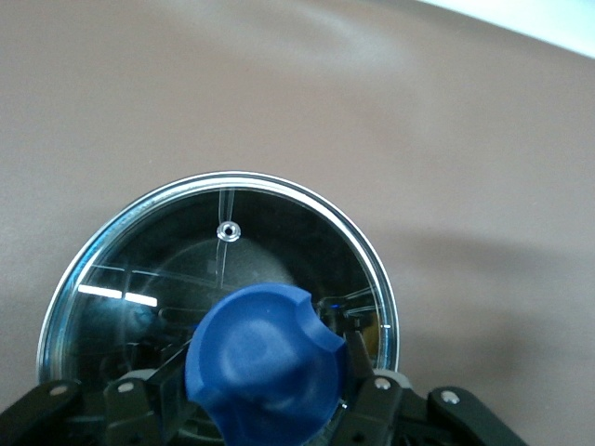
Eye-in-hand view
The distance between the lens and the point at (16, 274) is 235 millimeters.
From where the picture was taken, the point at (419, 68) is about 353 millimeters away.
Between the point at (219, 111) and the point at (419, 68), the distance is 203 millimeters.
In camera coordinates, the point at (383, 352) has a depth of 189 millimeters.
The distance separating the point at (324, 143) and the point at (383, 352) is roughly 186 millimeters.
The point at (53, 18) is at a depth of 274 millimeters.
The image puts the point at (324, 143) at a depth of 311 millimeters.
